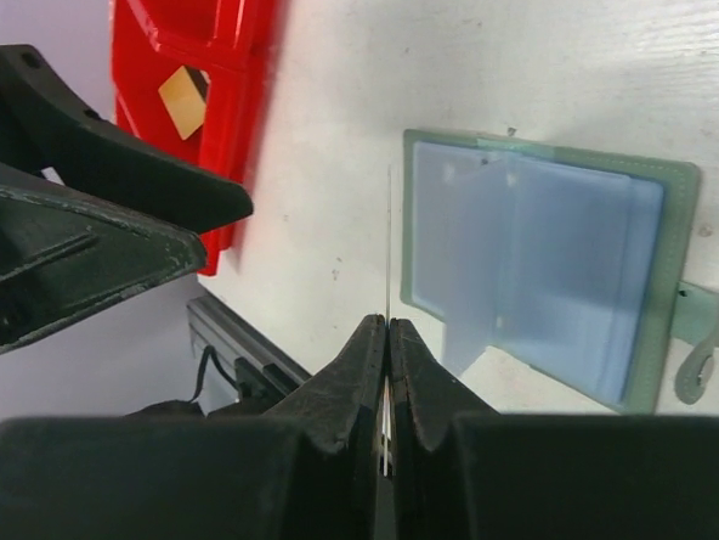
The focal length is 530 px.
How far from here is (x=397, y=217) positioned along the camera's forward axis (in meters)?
0.322

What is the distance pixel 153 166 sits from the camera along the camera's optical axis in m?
0.226

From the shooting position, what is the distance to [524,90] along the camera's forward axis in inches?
8.88

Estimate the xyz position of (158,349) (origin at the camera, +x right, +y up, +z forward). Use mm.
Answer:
(-288, -114, 783)

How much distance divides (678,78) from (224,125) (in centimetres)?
34.7

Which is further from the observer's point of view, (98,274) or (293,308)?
(293,308)

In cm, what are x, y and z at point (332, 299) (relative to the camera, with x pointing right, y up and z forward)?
(-2.1, -2.3, 41.7)

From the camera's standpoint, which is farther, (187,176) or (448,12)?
(448,12)

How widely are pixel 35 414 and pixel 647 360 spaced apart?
2.478 ft

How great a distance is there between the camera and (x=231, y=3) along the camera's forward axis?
0.367 meters

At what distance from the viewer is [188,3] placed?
425 mm

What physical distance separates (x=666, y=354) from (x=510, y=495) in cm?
19.7

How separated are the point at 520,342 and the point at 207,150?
12.65 inches

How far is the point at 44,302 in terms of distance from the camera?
0.643 feet

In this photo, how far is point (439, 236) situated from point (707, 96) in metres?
0.151

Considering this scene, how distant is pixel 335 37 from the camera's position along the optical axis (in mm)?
339

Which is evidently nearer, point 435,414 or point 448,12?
point 435,414

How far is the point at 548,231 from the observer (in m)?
0.227

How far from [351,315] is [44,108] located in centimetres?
23.4

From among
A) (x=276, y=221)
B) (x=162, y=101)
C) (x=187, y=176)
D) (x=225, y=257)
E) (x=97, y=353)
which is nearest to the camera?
(x=187, y=176)

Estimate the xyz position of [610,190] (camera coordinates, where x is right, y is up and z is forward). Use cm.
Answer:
(9.8, 3.1, 19.8)

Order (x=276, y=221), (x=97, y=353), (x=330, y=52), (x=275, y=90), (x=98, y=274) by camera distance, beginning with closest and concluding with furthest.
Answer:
(x=98, y=274)
(x=330, y=52)
(x=275, y=90)
(x=276, y=221)
(x=97, y=353)

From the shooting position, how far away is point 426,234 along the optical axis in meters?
0.300
